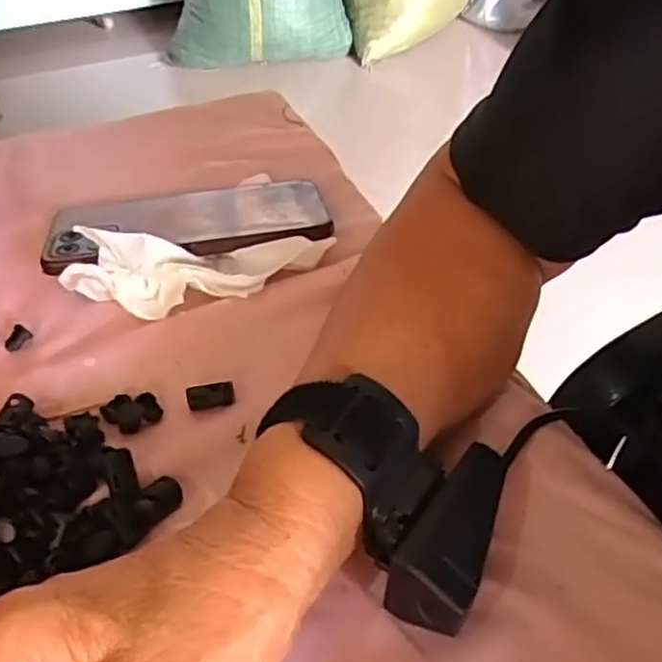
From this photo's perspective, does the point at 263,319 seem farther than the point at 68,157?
No

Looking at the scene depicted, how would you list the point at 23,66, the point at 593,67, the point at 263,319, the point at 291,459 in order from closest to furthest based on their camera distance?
the point at 291,459 < the point at 593,67 < the point at 263,319 < the point at 23,66

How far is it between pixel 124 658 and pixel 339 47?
168.7cm

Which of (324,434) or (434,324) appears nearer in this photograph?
(324,434)

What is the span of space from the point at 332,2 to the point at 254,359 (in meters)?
1.472

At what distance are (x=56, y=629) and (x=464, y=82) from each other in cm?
181.8

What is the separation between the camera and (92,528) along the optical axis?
10.59 inches

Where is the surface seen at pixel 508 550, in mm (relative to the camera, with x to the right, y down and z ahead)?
(73, 90, 277)

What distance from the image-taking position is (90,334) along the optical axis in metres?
0.354

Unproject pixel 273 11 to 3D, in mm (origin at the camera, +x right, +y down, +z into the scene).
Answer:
(-134, -740, 1548)

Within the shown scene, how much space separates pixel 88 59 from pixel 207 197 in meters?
1.643

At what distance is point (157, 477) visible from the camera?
0.299 meters

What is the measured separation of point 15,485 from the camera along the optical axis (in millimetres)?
271

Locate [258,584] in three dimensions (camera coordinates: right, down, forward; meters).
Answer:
(-0.021, 0.074, 0.199)

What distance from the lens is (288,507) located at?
0.719 ft

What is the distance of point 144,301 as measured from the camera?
1.194 ft

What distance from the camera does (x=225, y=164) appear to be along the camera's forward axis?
468 millimetres

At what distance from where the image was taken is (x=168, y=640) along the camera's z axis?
0.182 meters

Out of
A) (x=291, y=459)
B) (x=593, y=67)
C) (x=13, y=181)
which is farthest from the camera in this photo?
(x=13, y=181)

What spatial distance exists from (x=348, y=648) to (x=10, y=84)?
1.821 meters

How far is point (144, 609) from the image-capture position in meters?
0.189

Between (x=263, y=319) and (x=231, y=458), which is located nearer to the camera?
(x=231, y=458)

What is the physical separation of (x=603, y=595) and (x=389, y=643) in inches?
3.43
